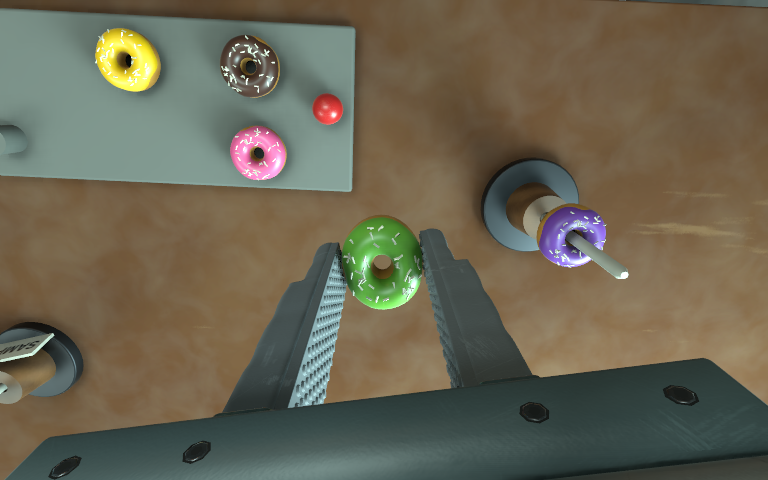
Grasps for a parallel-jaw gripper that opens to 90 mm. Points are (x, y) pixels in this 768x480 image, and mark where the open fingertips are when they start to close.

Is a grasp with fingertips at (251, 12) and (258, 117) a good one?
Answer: Yes

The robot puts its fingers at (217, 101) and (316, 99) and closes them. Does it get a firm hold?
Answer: No

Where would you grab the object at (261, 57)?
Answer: [[248, 109], [259, 22]]

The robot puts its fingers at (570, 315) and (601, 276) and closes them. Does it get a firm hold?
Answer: No

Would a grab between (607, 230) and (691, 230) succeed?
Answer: No

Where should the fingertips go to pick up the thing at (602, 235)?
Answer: [[579, 272], [612, 236]]

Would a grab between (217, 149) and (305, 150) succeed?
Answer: Yes

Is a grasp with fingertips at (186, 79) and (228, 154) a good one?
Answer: No

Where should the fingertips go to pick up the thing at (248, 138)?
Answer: [[243, 114], [278, 187]]

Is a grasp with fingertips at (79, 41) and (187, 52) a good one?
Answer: Yes

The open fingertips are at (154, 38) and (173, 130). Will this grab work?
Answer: No

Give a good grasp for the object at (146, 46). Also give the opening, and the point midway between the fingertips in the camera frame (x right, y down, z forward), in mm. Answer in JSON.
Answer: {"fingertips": [[132, 16], [136, 103]], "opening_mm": 67, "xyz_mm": [-208, -149, 335]}

